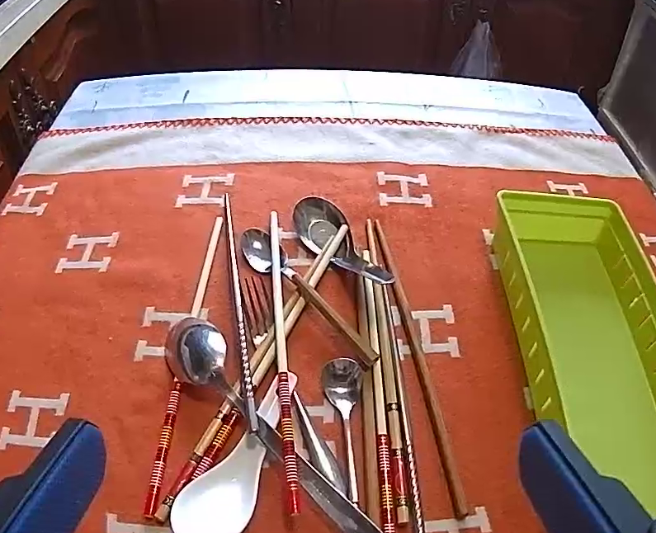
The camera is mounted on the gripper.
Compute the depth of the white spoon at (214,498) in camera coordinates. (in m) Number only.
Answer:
0.252
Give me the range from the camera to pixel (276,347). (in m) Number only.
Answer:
0.322
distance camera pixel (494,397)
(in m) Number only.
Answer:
0.315
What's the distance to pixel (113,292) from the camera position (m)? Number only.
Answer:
0.354
